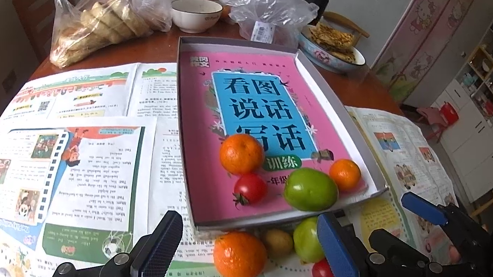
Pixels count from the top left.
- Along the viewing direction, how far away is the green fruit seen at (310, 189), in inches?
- Roughly 7.3 in.
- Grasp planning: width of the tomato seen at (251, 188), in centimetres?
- Roughly 3.0 cm.
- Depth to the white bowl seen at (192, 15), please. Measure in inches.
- Roughly 13.5 in.
